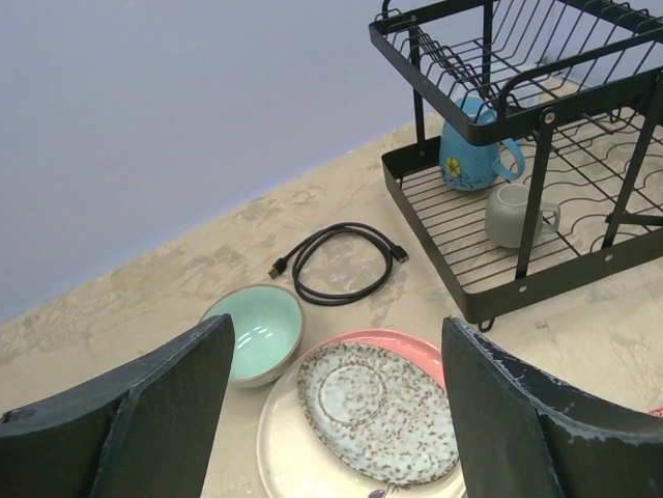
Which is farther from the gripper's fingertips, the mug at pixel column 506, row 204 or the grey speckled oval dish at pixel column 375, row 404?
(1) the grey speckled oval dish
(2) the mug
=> (2) the mug
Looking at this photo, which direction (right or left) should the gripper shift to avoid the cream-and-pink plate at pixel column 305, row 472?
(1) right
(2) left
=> (1) right
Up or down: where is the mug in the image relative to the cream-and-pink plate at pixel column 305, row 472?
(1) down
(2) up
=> (2) up
